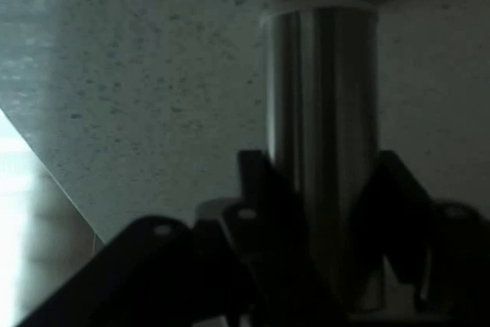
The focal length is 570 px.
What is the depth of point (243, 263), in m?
0.104
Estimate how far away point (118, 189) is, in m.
0.316
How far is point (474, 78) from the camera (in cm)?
20.5
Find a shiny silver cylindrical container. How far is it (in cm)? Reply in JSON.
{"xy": [320, 29], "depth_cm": 15.1}
